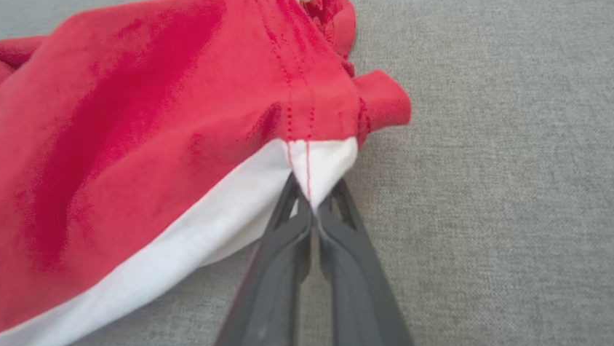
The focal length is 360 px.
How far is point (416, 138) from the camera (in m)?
0.150
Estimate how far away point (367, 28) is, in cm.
20.0
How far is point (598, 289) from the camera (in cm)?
11.0
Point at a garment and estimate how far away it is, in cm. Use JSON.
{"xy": [117, 139], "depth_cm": 11.5}
